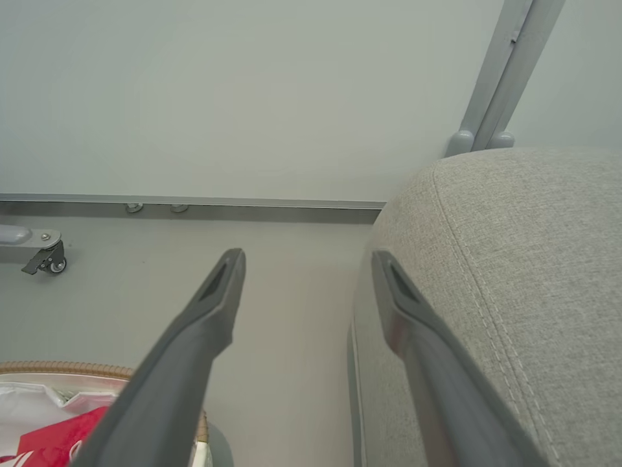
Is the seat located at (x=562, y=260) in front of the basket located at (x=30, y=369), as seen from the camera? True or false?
True.
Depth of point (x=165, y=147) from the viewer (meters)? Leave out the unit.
0.569
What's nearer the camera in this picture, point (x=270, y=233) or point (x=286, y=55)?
point (x=286, y=55)
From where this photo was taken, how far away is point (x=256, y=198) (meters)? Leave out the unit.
0.652
